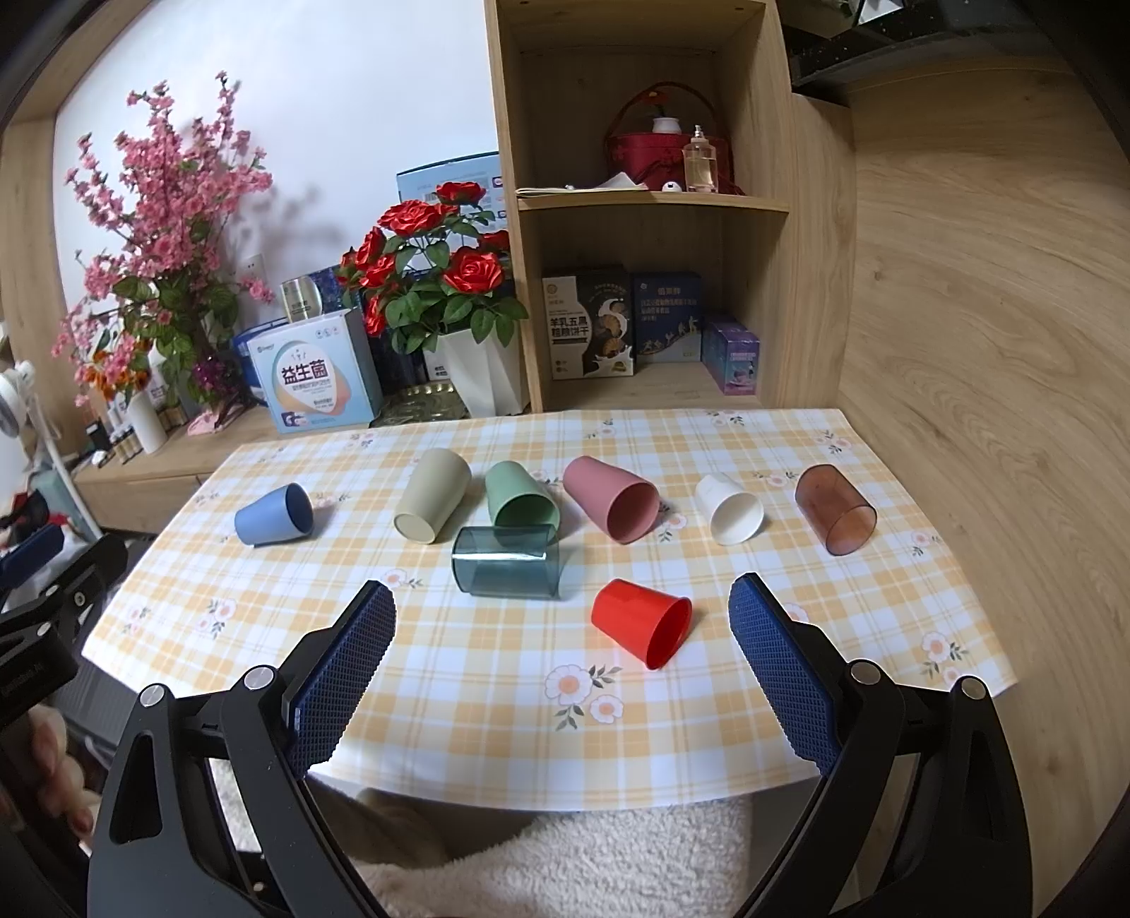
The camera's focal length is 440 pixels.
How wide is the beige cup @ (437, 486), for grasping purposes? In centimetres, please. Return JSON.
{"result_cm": 6.2}
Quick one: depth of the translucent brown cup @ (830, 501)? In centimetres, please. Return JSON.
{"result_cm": 40.0}
